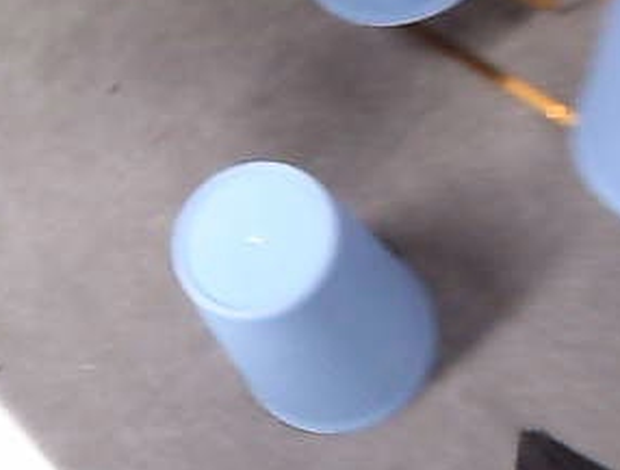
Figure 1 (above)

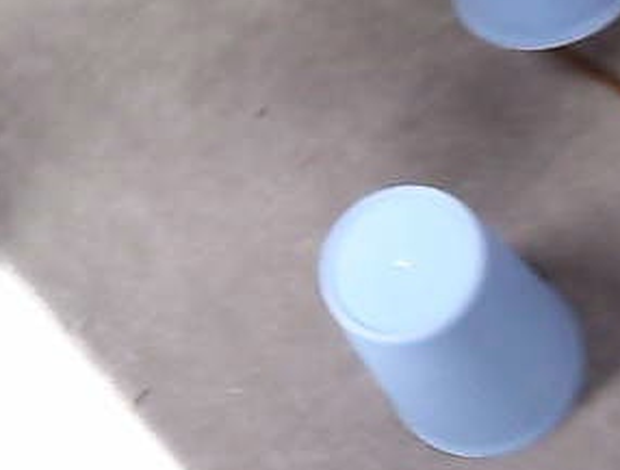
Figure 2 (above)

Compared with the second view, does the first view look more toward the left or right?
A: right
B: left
A: right
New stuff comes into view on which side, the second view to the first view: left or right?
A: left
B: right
B: right
